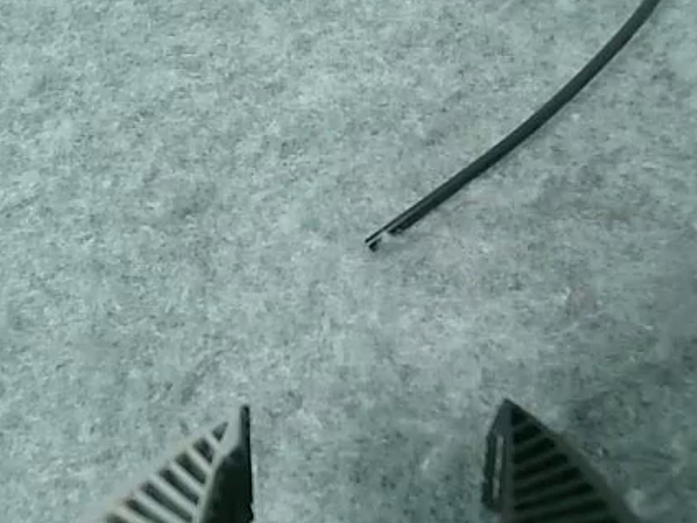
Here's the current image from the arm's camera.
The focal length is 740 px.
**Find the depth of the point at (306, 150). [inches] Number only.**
8.3

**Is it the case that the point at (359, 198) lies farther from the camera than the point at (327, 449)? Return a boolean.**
true

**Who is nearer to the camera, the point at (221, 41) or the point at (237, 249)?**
point at (237, 249)

